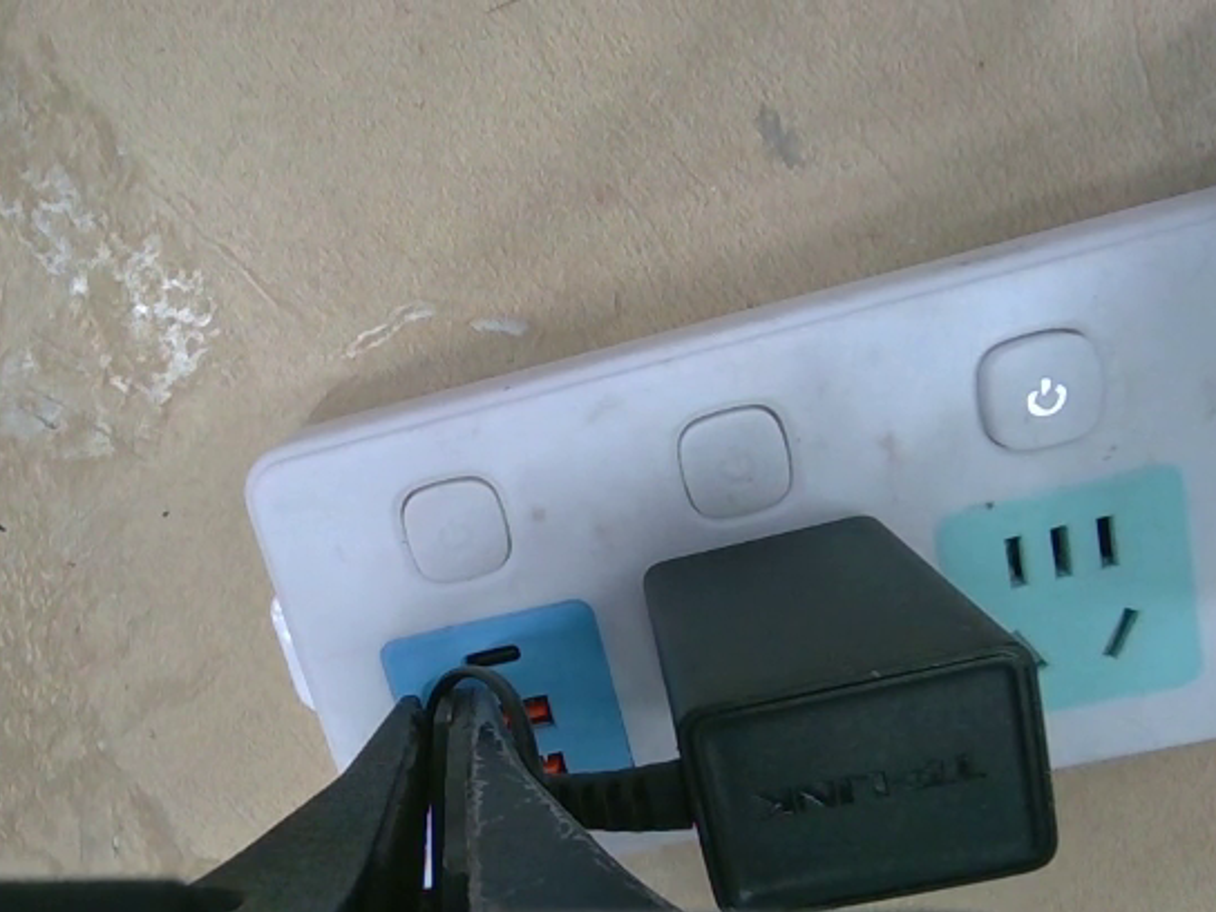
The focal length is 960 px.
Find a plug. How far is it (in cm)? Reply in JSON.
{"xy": [850, 682], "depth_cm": 9.5}
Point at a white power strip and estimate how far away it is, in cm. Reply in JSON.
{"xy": [488, 501], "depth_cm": 14.0}
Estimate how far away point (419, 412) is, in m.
0.139
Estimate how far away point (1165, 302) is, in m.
0.125
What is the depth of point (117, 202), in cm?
16.4
